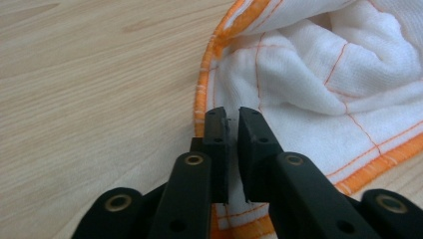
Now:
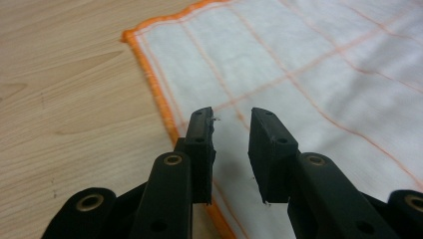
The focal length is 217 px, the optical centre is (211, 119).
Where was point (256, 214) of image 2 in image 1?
[183, 138]
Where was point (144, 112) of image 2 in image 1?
[77, 56]
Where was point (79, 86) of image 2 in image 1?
[10, 36]
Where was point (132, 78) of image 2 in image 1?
[67, 27]
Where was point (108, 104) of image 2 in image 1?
[40, 51]
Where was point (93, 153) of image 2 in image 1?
[21, 96]
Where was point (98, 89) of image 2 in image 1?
[31, 38]
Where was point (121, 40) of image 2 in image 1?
out of view
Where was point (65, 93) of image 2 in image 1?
out of view
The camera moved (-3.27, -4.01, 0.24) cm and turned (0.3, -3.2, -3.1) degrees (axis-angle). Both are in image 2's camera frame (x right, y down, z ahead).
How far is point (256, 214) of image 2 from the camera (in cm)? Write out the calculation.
In image 1: (183, 138)
Lens distortion: small
Without the rotation = (183, 138) rotated by (-0.3, 3.2, 3.1) degrees = (194, 138)
Disparity in y = 138 - 214 = -76 px
Pixels from centre = 138 - 119 = 19 px
Depth = (focal length * move down - pixels from centre * move ahead) / disparity = (217 * (-4.01) - 19 * 0.24) / (-76) = (-870.17 - 4.56) / (-76) = -874.73 / (-76) = 11.5 cm
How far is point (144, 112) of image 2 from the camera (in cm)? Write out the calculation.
In image 1: (77, 56)
Lens distortion: small
Without the rotation = (77, 56) rotated by (-0.3, 3.2, 3.1) degrees = (97, 53)
Disparity in y = 53 - 112 = -59 px
Pixels from centre = 53 - 119 = -66 px
Depth = (focal length * move down - pixels from centre * move ahead) / disparity = (217 * (-4.01) - (-66) * 0.24) / (-59) = (-870.17 - (-15.84)) / (-59) = -854.33 / (-59) = 14.5 cm
